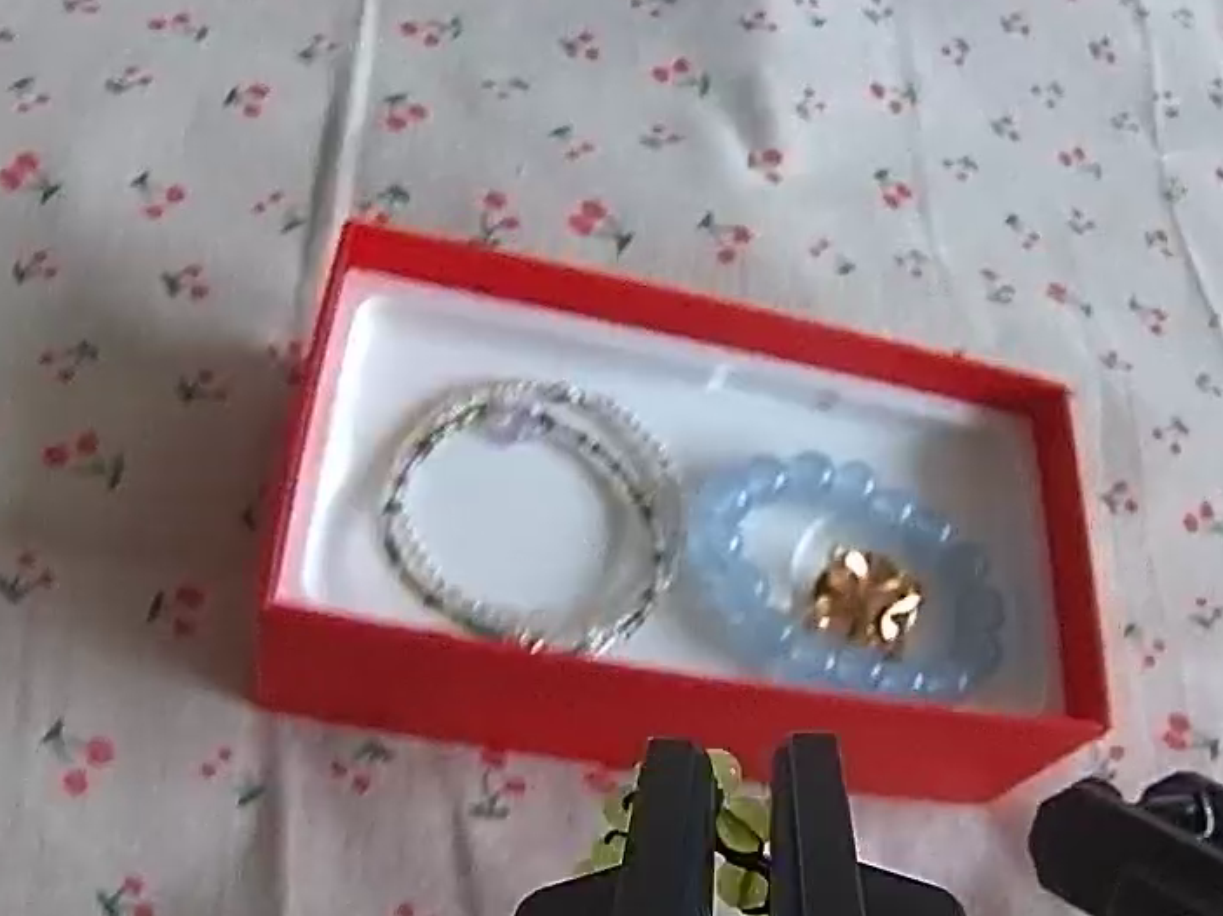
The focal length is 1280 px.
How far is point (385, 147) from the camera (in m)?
0.341
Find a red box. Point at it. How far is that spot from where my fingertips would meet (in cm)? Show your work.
Where the fingertips would meet: pixel (757, 753), depth: about 13.1 cm
Red box: pixel (356, 667), depth: about 23.5 cm
Forward = object depth - fingertip depth = 23.5 - 13.1 = 10.4 cm
Right of the fingertips: about -7.7 cm
Down from the fingertips: about 1.3 cm
Distance = sqrt(forward^2 + right^2 + down^2) = sqrt(10.4^2 + (-7.7)^2 + 1.3^2) = 13.0 cm
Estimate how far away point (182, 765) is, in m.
0.241
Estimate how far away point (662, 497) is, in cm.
28.2
